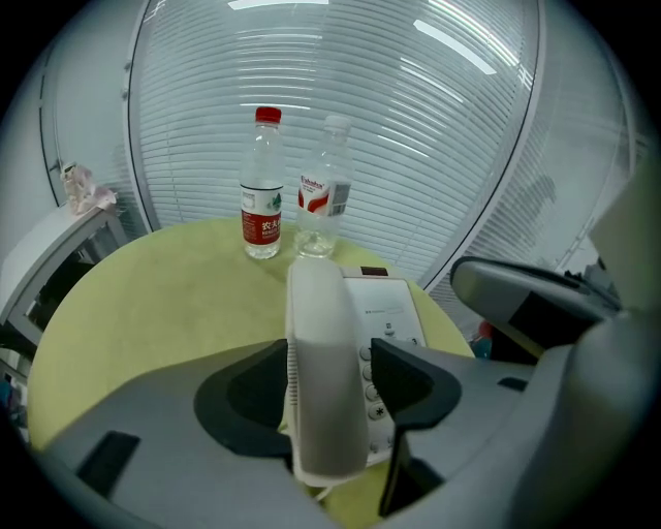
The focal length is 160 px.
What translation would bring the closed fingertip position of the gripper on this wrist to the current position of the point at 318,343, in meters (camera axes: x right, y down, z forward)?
(-0.018, 0.016, 0.017)

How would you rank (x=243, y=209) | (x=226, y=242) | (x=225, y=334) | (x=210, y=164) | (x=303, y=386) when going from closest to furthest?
1. (x=303, y=386)
2. (x=225, y=334)
3. (x=243, y=209)
4. (x=226, y=242)
5. (x=210, y=164)

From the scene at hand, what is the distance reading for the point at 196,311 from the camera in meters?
0.168

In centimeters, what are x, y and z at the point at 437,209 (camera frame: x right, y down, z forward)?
(31.5, -16.0, 38.9)

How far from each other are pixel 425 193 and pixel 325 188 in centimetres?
33.6

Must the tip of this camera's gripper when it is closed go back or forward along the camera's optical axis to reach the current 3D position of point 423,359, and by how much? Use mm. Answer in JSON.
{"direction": "back", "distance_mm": 56}

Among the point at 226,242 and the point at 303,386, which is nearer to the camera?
the point at 303,386

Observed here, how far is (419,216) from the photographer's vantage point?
409 millimetres

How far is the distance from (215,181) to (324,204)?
0.379 metres

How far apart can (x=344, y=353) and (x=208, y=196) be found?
52.8 cm

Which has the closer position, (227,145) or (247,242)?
(247,242)

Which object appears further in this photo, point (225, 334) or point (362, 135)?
point (362, 135)

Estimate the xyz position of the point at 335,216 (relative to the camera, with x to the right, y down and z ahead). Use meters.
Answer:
(0.008, -0.066, 0.212)

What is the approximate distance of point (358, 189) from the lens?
370 mm

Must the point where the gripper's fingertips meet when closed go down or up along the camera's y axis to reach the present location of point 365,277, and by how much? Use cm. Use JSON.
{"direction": "up", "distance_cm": 3.7}

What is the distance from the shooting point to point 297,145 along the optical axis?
11.85 inches

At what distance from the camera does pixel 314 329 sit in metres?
0.133

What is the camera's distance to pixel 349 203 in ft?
1.291

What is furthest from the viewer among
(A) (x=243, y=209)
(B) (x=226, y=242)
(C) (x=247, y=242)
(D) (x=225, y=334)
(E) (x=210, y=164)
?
(E) (x=210, y=164)

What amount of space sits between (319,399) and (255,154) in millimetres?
274

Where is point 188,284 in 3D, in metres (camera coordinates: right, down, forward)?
(-0.218, 0.032, 0.191)

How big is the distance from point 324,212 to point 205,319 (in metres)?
0.212

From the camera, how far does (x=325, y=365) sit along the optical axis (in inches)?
4.69

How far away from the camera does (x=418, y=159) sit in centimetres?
30.8

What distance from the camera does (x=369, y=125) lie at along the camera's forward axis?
0.881 feet

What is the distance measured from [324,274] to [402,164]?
0.344 m

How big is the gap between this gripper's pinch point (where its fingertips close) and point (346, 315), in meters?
0.041
